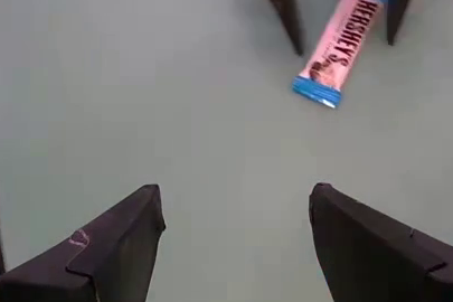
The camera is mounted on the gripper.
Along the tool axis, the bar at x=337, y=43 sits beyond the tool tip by 7 in.
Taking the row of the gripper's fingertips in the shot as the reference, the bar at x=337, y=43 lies above it.
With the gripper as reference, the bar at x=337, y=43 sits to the right.
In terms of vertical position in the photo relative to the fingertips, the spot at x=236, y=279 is further down.
